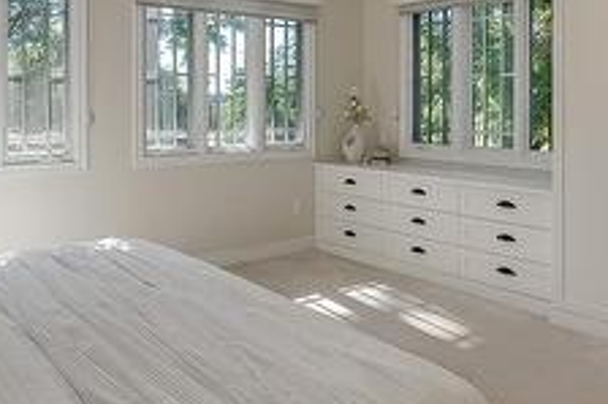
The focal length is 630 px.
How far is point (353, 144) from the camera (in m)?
5.211
